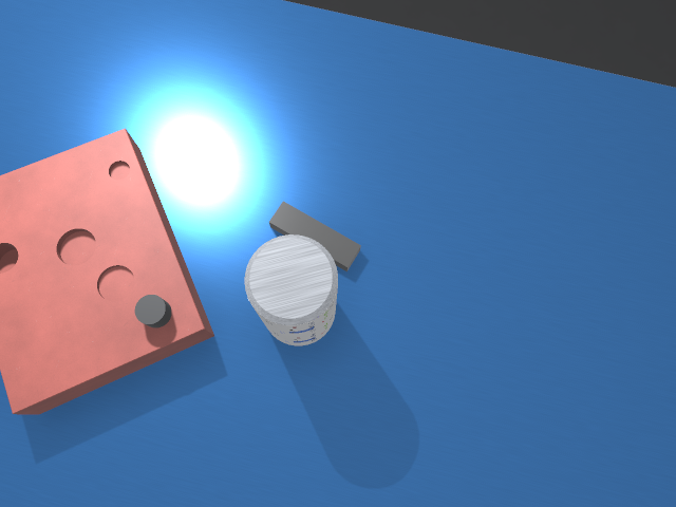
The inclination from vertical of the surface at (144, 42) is 90°.
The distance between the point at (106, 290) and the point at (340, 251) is 8.1 inches.
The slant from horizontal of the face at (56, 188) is 0°.
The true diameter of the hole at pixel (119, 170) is 0.8 inches.
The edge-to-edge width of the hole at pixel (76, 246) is 1.3 inches.
